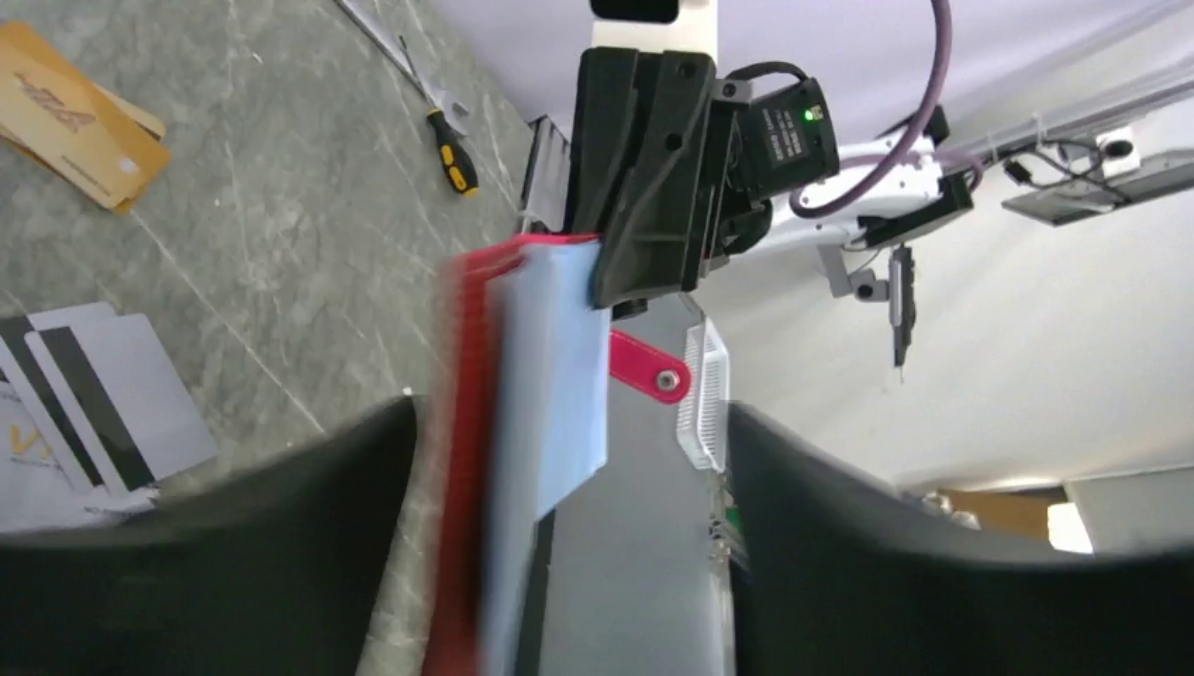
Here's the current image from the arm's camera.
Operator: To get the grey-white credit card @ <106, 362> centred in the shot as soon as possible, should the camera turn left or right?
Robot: Left
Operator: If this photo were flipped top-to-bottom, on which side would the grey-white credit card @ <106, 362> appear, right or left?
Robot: Left
